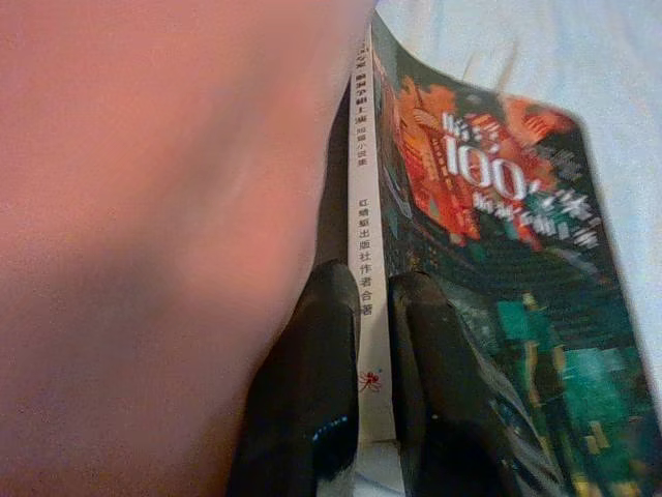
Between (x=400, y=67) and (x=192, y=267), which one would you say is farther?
(x=400, y=67)

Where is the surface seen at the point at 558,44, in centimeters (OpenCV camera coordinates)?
(14.0, -13.2, 26.5)

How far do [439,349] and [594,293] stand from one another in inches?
5.25

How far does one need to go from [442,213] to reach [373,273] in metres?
0.08

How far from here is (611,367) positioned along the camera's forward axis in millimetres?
152

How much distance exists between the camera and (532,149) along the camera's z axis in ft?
0.67

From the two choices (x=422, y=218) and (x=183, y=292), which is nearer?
(x=183, y=292)

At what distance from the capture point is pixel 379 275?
0.306 feet

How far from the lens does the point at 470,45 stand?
234 millimetres

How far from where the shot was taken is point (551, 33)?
27.0 centimetres

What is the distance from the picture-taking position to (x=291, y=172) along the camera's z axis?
96 mm

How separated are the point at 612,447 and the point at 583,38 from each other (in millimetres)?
260

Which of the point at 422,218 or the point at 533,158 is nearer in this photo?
the point at 422,218

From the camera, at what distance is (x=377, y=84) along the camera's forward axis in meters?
0.14

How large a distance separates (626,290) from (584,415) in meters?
0.07

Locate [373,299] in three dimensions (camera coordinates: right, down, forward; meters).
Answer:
(0.008, 0.010, 0.089)

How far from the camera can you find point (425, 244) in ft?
0.49

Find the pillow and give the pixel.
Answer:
(155,206)
